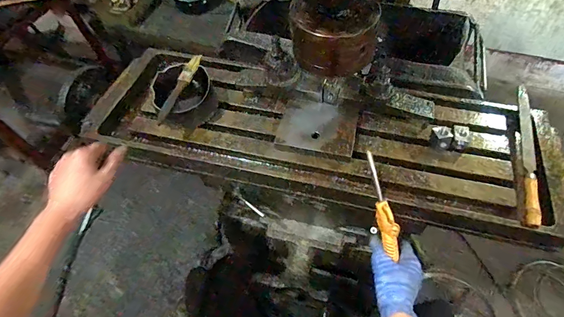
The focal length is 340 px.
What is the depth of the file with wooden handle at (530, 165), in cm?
55.9
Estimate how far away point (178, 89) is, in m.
0.57
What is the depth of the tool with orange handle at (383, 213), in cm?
50.0
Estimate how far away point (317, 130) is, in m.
0.57
